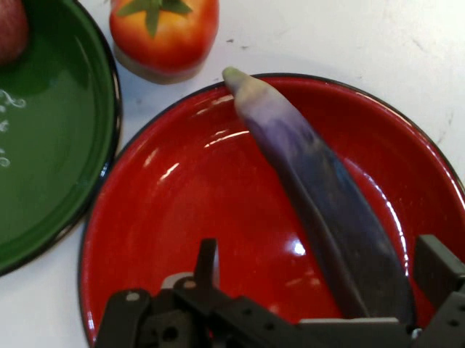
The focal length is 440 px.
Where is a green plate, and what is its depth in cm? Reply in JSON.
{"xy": [60, 101], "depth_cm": 32.0}
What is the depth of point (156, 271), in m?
0.296
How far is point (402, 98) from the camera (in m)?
0.320
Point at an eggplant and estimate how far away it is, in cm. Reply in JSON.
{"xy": [352, 249], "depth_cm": 26.7}
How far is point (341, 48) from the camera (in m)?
0.327
